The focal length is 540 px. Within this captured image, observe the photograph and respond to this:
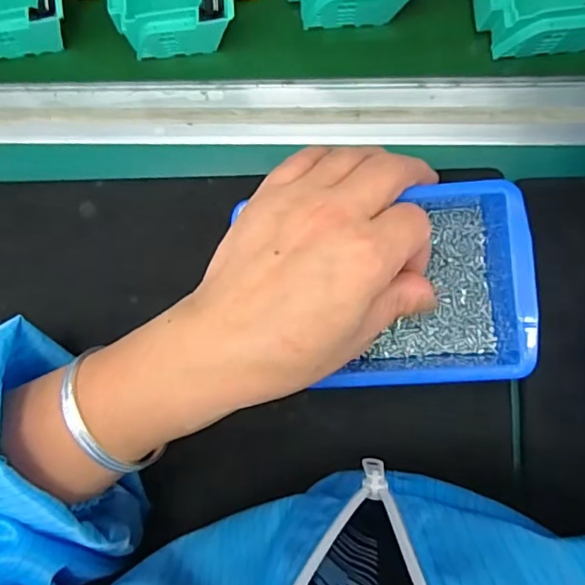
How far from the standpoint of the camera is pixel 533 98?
32.5 centimetres

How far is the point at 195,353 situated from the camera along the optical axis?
240 millimetres

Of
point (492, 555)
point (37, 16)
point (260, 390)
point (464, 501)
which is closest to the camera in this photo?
point (492, 555)

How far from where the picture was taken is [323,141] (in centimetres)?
32.8

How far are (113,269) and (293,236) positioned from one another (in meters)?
0.149

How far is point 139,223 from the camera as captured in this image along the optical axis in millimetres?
336

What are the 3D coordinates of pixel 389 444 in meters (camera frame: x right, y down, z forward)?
(0.059, 0.093, 0.342)

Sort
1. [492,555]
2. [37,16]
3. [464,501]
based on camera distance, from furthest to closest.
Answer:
[37,16] → [464,501] → [492,555]

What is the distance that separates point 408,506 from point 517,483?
126 millimetres

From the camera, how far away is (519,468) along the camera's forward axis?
0.327 m

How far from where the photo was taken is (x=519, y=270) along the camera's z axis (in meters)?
0.268

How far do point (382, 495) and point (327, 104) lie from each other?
228mm

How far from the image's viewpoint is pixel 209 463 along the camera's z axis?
0.329m

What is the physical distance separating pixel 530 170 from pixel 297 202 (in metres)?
0.155

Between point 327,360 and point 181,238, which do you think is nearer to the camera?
point 327,360

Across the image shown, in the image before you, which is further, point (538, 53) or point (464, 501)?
point (538, 53)

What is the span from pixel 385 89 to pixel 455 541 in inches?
10.08

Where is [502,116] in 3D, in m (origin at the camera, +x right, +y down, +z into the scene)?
(0.128, -0.108, 0.324)

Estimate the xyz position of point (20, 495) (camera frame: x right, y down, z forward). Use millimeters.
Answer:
(-116, 86, 235)

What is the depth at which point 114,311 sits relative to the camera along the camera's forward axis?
33.4 cm

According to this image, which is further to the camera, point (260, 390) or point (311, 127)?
point (311, 127)

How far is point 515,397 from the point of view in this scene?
32.4 centimetres

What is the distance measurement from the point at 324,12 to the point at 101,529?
1.024ft
